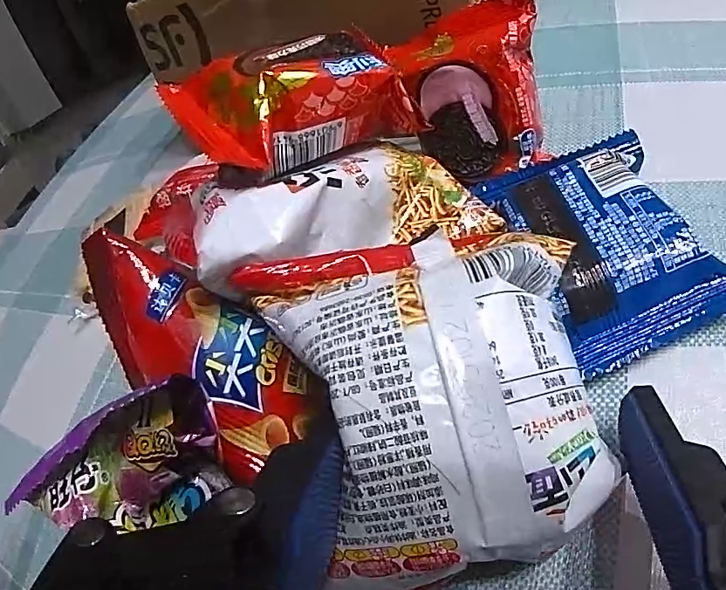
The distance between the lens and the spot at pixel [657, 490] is 8 centimeters.
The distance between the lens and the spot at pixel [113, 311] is 16 centimeters.
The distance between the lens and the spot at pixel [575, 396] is 11 centimeters.
